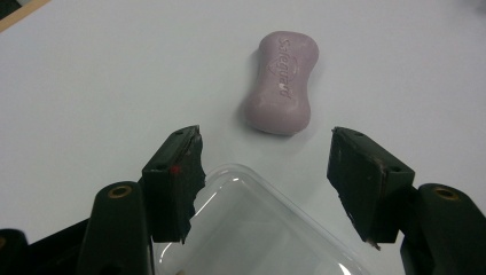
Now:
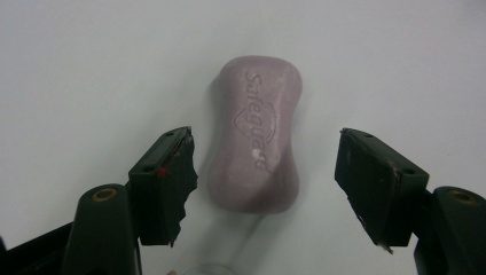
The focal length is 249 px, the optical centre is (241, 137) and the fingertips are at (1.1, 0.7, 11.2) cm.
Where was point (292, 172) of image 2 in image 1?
[306, 103]
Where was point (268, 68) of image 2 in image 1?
[295, 36]
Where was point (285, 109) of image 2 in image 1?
[305, 63]
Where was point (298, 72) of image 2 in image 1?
[316, 44]
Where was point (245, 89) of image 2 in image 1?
[278, 48]
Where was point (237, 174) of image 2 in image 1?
[267, 96]
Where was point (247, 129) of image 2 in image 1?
[276, 71]
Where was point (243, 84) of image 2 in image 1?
[277, 44]
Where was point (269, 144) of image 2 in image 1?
[291, 82]
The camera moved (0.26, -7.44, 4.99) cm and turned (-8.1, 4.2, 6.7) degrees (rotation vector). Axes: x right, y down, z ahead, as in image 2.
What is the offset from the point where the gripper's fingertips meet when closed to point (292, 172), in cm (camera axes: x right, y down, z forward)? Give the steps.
In image 1: (306, 103)
Lens distortion: small
With the camera's turn undone = (306, 103) rotated by (8.1, -4.2, -6.7) degrees = (282, 61)
Shift in y = 61 - 172 = -111 px
Pixels from centre = 61 - 137 = -76 px
Depth = (focal length * move down - pixels from centre * move ahead) / shift = (249 * (-7.44) - (-76) * 4.99) / (-111) = (-1852.56 - (-379.24)) / (-111) = -1473.32 / (-111) = 13.3 cm
Right of the camera = (x - centre x) * depth / focal length = (292 - 241) * 13.3 / 249 = 2.7 cm
Down from the camera = (y - centre y) * depth / focal length = (172 - 137) * 13.3 / 249 = 1.9 cm
From the fingertips = (right, down, depth) - fingertips = (2.7, 1.9, 13.3) - (1.1, 0.7, 11.2) = (1.6, 1.2, 2.1) cm
Would the fingertips close on that exact spot? maybe
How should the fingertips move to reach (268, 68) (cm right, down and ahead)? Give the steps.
In image 1: (295, 36)
Lens distortion: small
With the camera's turn undone = (295, 36) rotated by (8.1, -4.2, -6.7) degrees = (264, -11)
Shift in y = -11 - 68 = -79 px
Pixels from centre = -11 - 137 = -148 px
Depth = (focal length * move down - pixels from centre * move ahead) / shift = (249 * (-7.44) - (-148) * 4.99) / (-79) = (-1852.56 - (-738.52)) / (-79) = -1114.04 / (-79) = 14.1 cm
Right of the camera = (x - centre x) * depth / focal length = (268 - 241) * 14.1 / 249 = 1.5 cm
Down from the camera = (y - centre y) * depth / focal length = (68 - 137) * 14.1 / 249 = -3.9 cm
From the fingertips = (right, down, depth) - fingertips = (1.5, -3.9, 14.1) - (1.1, 0.7, 11.2) = (0.4, -4.6, 2.9) cm
Would the fingertips close on that exact spot? no
